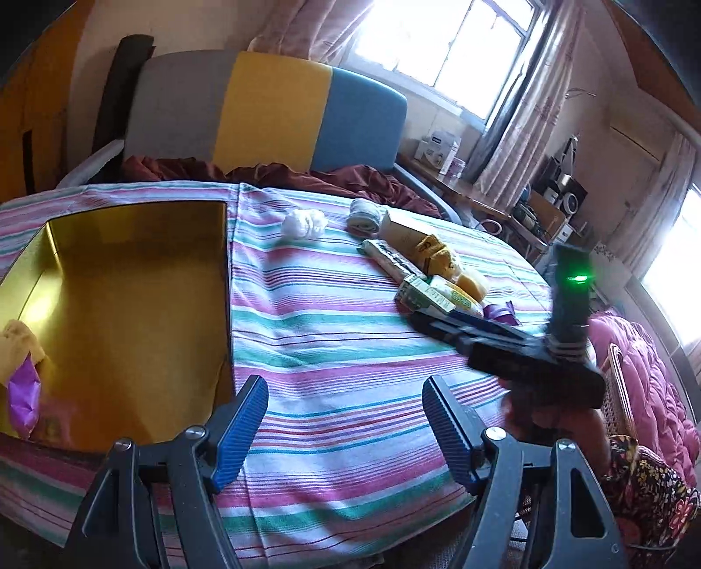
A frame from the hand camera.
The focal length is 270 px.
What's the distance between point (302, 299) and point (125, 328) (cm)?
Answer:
It comes to 18 cm.
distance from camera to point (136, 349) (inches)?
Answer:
About 7 in.
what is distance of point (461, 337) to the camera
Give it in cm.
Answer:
Approximately 16 cm.
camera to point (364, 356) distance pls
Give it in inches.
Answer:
About 10 in from the camera.
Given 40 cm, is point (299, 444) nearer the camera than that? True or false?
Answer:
True.
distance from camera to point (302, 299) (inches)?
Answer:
Maybe 11 in.
